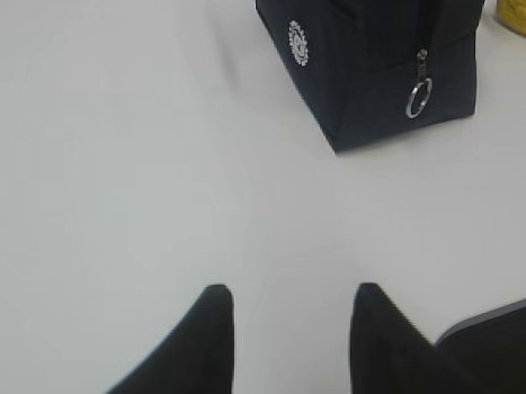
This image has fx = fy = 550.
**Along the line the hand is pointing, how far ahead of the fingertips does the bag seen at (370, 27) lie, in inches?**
Only counting the approach direction, the bag seen at (370, 27) is forward of the fingertip plane by 10.6 inches.

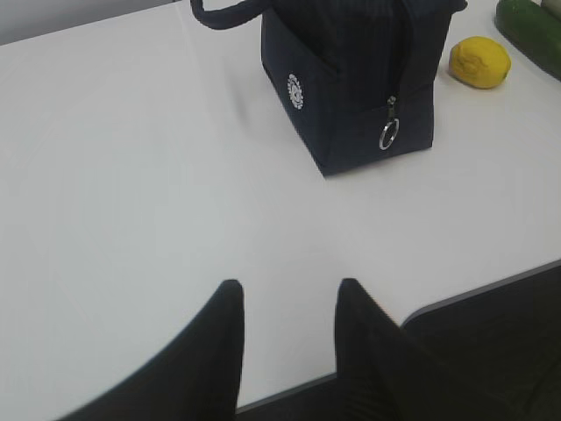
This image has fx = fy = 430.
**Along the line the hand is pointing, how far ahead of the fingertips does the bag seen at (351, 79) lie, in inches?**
Only counting the approach direction, the bag seen at (351, 79) is forward of the fingertip plane by 10.7 inches.

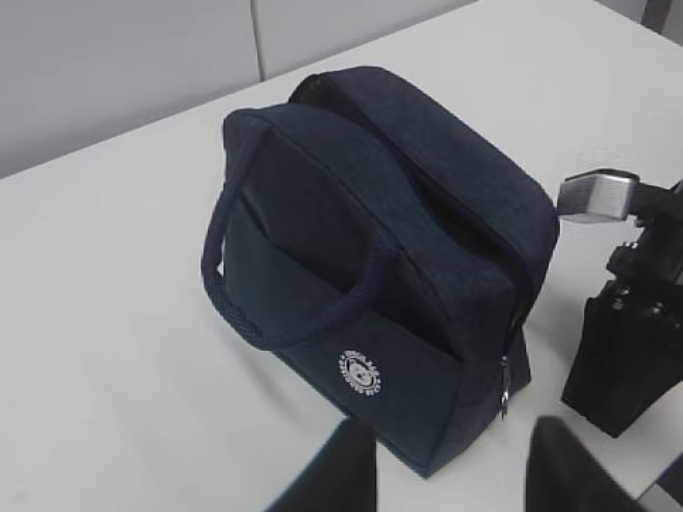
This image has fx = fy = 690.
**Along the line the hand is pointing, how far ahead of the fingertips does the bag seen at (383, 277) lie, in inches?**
Only counting the approach direction, the bag seen at (383, 277) is forward of the fingertip plane by 9.5 inches.

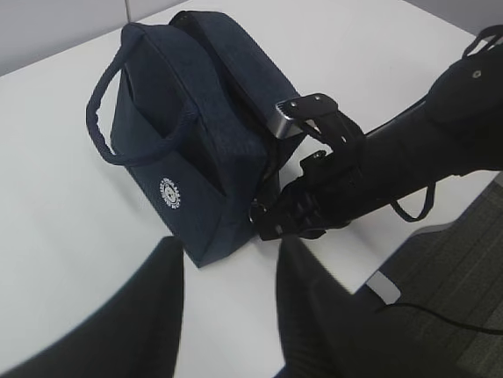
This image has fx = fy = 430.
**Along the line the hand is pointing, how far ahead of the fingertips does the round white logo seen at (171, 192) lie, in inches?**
Only counting the approach direction, the round white logo seen at (171, 192) is forward of the fingertip plane by 11.6 inches.

